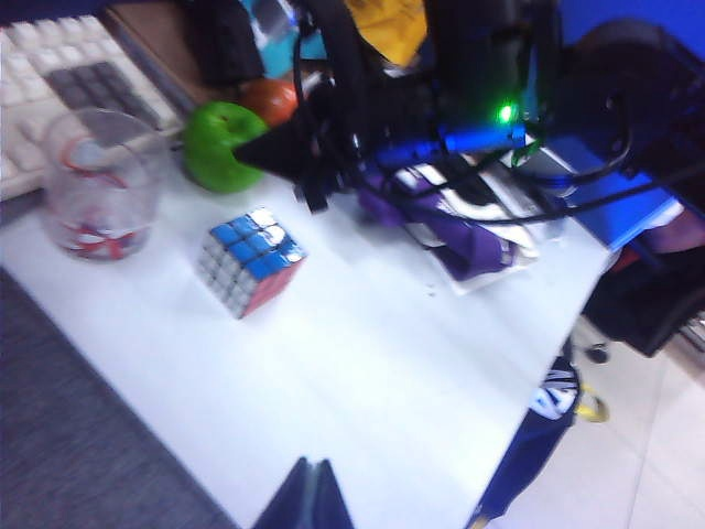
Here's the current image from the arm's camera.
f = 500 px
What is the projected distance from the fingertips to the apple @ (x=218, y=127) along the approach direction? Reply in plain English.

The approach-axis offset between the TCP and the apple @ (x=218, y=127) is 37.6 centimeters.

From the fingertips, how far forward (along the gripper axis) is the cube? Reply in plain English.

In the pointing direction, the distance still to close between the jaws and the cube is 27.0 centimeters.

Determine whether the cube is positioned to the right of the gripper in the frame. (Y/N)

N.

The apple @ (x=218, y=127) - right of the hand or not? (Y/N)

N.

